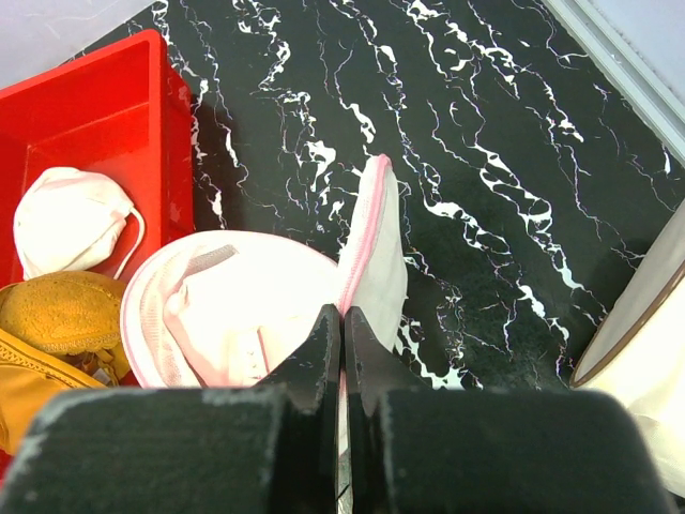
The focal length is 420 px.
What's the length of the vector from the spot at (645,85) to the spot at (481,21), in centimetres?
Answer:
My estimate is 16.4 cm.
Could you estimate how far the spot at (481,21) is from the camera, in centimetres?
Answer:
About 41.9 cm.
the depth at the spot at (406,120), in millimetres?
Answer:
It's 414 mm away.
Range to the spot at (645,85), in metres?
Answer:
Approximately 0.357 m.
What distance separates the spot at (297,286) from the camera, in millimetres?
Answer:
The spot at (297,286) sits about 336 mm away.
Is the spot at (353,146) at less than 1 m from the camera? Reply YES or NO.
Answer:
YES
